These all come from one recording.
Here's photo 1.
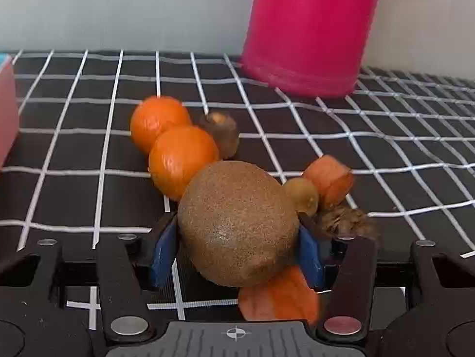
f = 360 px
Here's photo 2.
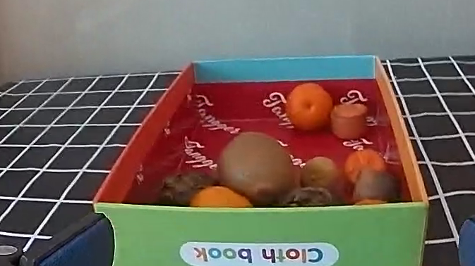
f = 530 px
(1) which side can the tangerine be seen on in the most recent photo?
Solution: right
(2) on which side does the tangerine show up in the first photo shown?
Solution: left
